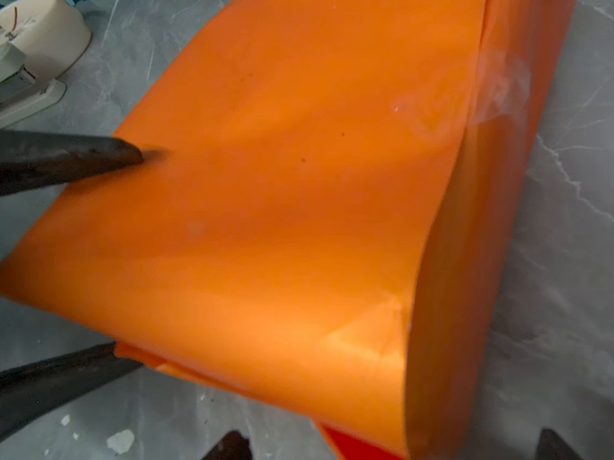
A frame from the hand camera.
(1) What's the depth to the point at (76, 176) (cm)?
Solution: 13.5
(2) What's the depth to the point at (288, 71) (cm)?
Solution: 12.4
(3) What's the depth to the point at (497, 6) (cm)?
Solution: 9.5
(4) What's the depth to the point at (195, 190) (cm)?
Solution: 11.3
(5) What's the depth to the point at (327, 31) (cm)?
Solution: 12.4
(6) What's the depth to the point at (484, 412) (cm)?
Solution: 11.5
